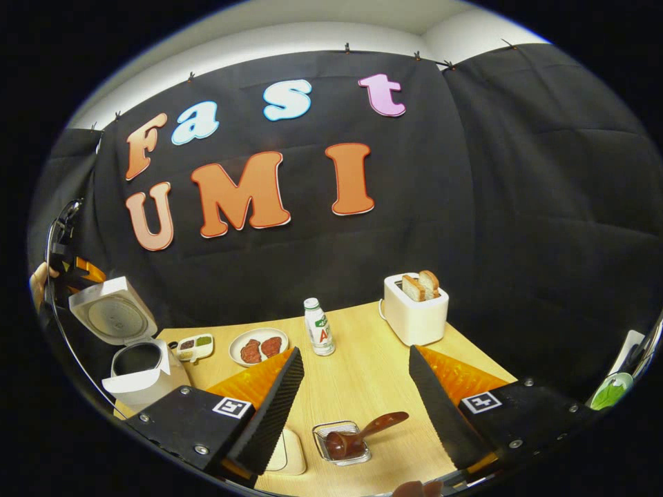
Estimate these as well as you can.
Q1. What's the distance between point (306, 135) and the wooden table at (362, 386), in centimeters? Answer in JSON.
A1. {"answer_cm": 86.9}

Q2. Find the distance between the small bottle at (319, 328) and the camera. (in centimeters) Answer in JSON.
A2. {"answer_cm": 50.6}

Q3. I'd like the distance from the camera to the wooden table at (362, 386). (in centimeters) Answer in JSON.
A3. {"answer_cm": 39.4}

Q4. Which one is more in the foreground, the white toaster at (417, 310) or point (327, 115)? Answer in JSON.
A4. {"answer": "white toaster at (417, 310)"}

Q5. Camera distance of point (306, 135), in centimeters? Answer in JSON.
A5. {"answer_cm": 69.8}

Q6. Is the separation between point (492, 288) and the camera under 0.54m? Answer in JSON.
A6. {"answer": false}

